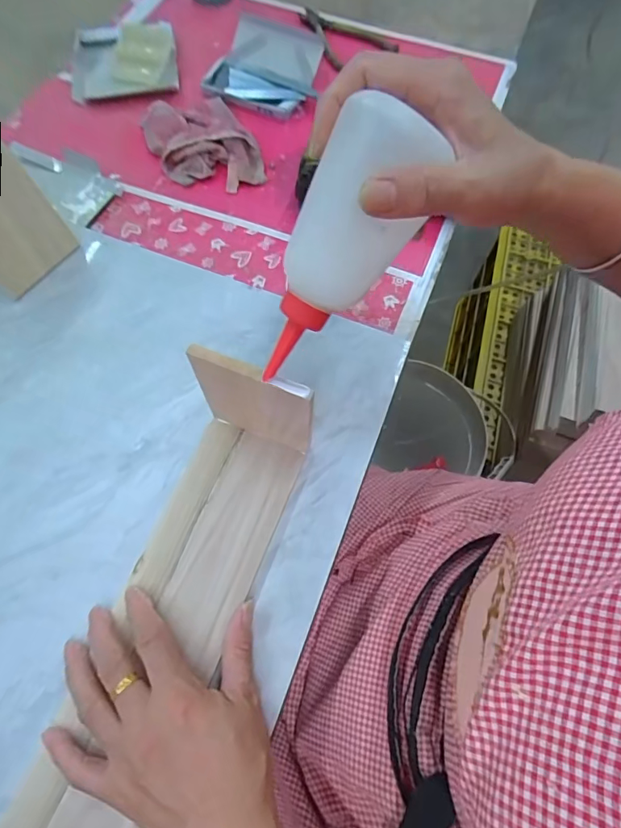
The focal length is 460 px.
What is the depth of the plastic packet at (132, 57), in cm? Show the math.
Endpoints: (72, 63), (177, 62)
Actual span ~ 14.0 cm
Apparent span = sqrt((177 - 72)**2 + (63 - 62)**2) = 105 px
Distance = focal length * actual span / apparent span = 460 * 14.0 / 105 = 61.3 cm
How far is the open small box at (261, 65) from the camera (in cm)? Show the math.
Endpoints: (213, 65), (316, 96)
Actual span ~ 14.0 cm
Apparent span = sqrt((316 - 213)**2 + (96 - 65)**2) = 108 px
Distance = focal length * actual span / apparent span = 460 * 14.0 / 108 = 59.6 cm
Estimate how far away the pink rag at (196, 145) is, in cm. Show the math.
Endpoints: (145, 144), (258, 144)
Actual span ~ 13.5 cm
Apparent span = 258 - 145 = 113 px
Distance = focal length * actual span / apparent span = 460 * 13.5 / 113 = 55.0 cm
